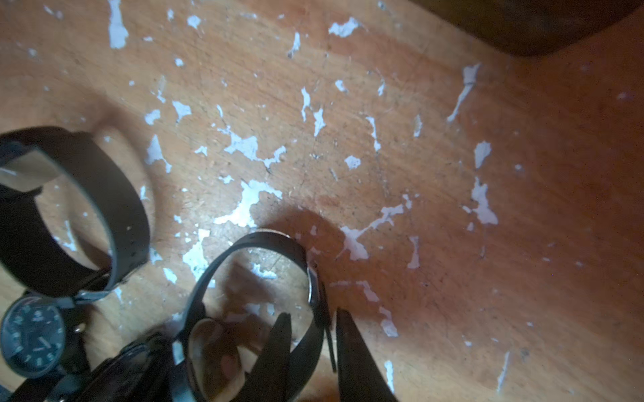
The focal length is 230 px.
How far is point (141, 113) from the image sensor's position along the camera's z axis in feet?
0.348

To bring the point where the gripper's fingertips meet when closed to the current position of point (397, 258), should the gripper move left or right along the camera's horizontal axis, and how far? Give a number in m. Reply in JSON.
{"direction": "right", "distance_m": 0.036}

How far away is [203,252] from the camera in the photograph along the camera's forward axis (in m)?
0.114

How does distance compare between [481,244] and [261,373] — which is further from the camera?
[481,244]

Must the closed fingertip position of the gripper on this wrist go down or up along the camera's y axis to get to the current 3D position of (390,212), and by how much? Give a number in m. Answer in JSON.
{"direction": "up", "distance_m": 0.044}

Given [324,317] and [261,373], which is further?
[324,317]

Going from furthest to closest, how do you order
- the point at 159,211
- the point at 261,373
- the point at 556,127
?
the point at 159,211
the point at 556,127
the point at 261,373

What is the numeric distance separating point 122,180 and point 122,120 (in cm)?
2.9

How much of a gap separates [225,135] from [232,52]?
0.033m

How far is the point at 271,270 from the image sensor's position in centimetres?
11.0

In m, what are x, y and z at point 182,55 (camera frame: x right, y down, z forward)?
(-0.058, -0.058, 0.099)

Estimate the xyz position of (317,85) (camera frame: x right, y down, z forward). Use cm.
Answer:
(0.1, -4.3, 9.4)

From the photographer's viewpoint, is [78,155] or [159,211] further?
[159,211]

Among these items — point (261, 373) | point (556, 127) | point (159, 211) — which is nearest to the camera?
point (261, 373)

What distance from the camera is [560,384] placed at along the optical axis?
10.1cm

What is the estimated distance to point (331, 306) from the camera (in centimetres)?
10.9

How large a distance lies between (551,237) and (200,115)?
6.19 inches

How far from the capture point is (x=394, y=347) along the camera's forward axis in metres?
0.108

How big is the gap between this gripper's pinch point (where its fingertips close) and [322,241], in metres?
0.033

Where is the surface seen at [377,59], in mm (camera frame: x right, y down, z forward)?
(25, -51, 90)

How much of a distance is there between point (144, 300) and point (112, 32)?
0.124m

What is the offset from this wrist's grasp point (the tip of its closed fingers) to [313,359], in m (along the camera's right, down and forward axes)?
(-0.002, 0.018, 0.006)

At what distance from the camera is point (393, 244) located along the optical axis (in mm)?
101

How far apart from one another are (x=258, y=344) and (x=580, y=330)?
0.478 ft

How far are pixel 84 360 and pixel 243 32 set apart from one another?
19.2 centimetres

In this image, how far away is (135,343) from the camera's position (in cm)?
11.7

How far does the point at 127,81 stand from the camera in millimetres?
104
